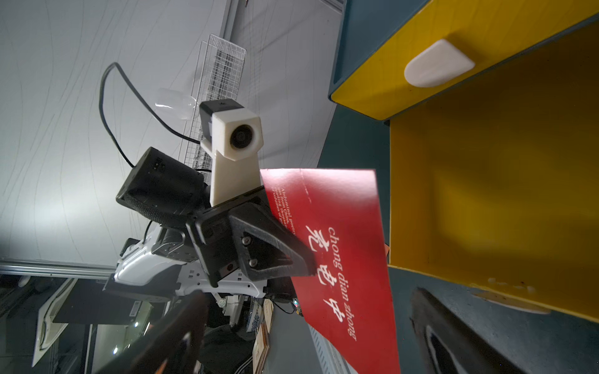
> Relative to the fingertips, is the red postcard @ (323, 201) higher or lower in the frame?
higher
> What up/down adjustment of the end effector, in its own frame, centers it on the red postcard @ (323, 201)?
up by 2.6 cm
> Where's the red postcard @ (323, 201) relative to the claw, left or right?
right
